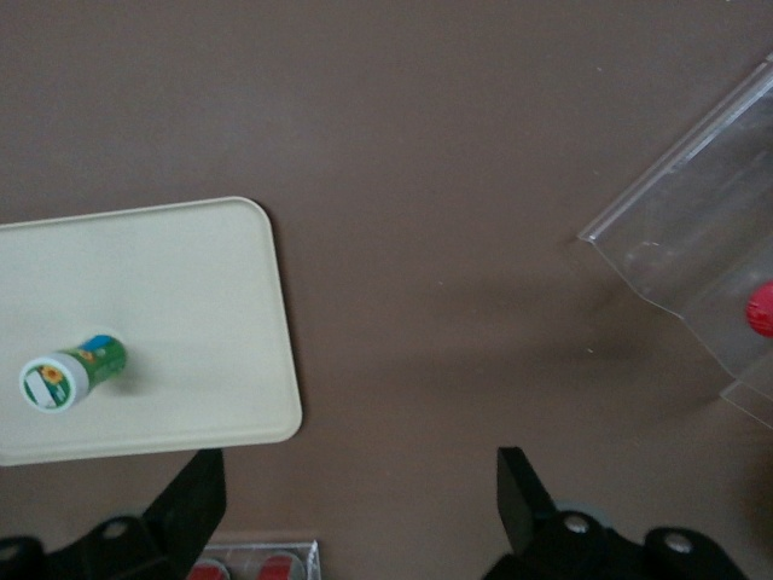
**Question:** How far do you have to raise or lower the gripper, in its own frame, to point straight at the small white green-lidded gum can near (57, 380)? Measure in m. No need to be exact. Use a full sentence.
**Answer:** The gripper's vertical error to the small white green-lidded gum can near (57, 380), expressed in its own frame, is 0.06 m down.

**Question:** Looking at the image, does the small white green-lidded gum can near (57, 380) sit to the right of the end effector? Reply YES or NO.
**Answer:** NO

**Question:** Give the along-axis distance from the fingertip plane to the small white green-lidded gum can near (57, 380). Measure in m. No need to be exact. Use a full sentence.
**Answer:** The small white green-lidded gum can near (57, 380) lies ahead of the gripper tips, along the gripper axis, by 0.27 m.

